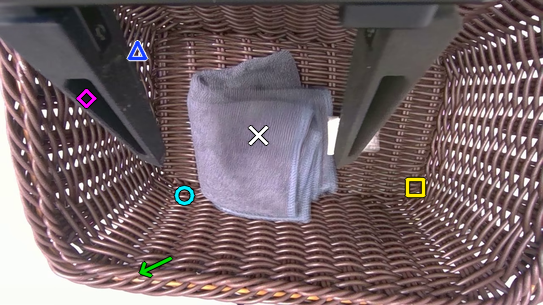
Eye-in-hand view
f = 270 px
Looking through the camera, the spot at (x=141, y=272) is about 16.0 cm away.
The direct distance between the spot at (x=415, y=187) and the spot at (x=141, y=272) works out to 23.1 cm.
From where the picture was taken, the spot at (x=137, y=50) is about 20.0 cm away.
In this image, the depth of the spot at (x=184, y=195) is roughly 23.8 cm.
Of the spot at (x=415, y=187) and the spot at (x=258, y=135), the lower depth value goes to the spot at (x=258, y=135).
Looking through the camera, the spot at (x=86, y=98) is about 8.9 cm away.
